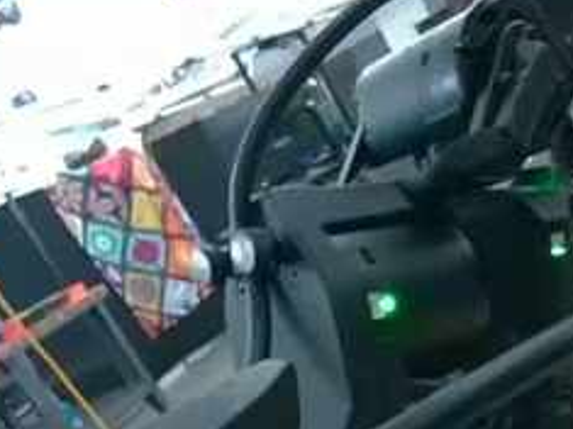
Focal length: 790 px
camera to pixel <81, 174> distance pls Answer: The range from the camera to pixel <81, 174> is 533.8 cm.
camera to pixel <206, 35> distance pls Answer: The range from the camera to pixel <206, 35> is 543.2 cm.
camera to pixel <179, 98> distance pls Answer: The range from the camera to pixel <179, 98> is 539.9 cm.
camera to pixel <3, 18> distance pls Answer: The range from the camera to pixel <3, 18> is 510.3 cm.
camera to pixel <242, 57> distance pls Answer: The range from the camera to pixel <242, 57> is 541.6 cm.
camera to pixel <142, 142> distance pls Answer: The range from the camera to pixel <142, 142> is 540.1 cm.
